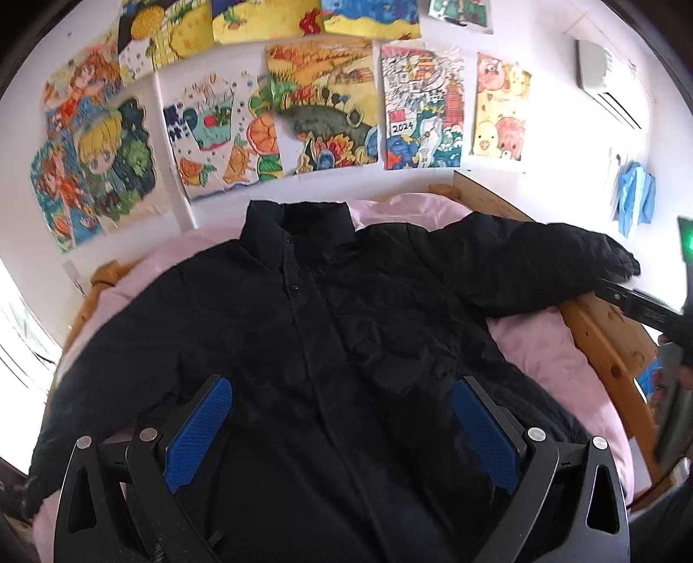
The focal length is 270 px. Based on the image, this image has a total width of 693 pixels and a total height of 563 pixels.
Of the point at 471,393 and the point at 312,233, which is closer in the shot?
the point at 471,393

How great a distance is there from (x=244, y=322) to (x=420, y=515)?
35.2 centimetres

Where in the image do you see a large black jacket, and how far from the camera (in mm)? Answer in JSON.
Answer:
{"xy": [338, 329], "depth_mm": 399}

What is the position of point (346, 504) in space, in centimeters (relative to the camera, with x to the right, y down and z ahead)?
(0.4, 16.7, 17.1)

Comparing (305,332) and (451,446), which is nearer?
(451,446)

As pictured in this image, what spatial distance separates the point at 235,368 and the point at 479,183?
27.37 inches

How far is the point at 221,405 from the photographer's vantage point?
9.9 cm

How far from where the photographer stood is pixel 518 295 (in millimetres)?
371

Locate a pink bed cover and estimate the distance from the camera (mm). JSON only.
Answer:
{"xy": [546, 347], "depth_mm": 331}

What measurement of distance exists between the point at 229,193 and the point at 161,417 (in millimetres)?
552

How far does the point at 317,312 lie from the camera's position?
1.388 feet

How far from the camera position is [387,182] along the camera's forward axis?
27.79 inches

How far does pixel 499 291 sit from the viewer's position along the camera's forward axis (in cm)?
38.3

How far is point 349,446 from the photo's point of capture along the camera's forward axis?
238 millimetres

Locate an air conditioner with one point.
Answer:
[607,82]

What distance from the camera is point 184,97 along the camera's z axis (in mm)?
408

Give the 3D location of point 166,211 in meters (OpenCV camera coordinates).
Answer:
(-0.471, -0.235, 0.584)

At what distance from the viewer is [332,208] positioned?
0.502m

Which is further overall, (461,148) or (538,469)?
(461,148)

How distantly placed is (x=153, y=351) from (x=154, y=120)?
21.53 inches
